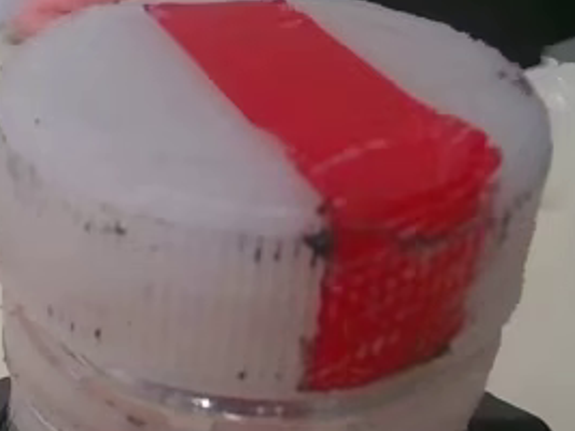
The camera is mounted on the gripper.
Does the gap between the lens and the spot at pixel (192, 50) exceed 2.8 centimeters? yes
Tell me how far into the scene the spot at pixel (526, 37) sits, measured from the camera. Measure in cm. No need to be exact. approximately 10 centimeters
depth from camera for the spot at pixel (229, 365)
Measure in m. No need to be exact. approximately 0.05 meters
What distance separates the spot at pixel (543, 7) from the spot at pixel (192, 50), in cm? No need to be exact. approximately 5 centimeters
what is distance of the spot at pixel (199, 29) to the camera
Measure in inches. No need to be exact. approximately 3 inches
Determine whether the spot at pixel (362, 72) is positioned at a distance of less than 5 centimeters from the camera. no
